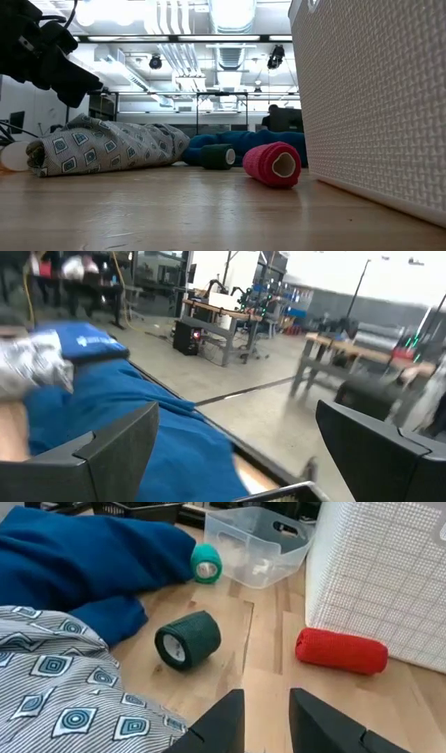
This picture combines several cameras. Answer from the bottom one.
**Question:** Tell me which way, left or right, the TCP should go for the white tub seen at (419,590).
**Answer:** Right

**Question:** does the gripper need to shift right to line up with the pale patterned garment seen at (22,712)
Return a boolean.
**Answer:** False

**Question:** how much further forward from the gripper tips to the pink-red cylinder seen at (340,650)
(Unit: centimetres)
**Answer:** 25.6 cm

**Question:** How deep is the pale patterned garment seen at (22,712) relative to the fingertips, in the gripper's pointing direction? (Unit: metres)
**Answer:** 0.040 m

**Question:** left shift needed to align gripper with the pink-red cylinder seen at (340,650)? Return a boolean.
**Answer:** False

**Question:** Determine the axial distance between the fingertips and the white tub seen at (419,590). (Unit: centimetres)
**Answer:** 27.7 cm

